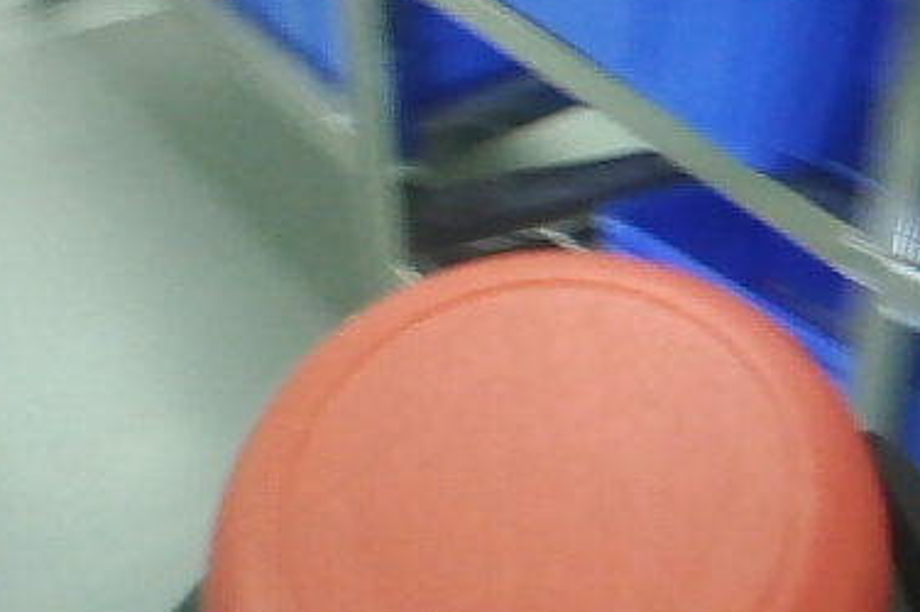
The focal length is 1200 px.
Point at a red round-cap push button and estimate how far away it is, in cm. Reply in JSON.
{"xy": [546, 544], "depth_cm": 7.8}
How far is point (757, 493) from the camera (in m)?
0.081
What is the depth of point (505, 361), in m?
0.089
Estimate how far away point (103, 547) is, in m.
1.394
